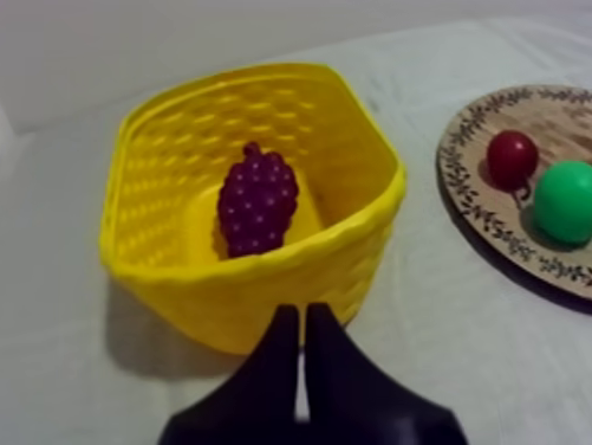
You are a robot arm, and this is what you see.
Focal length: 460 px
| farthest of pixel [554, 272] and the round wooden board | The round wooden board. |
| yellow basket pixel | [189, 296] |
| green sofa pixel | Not visible. |
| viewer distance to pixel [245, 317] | 260 mm. |
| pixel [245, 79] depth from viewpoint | 401 mm. |
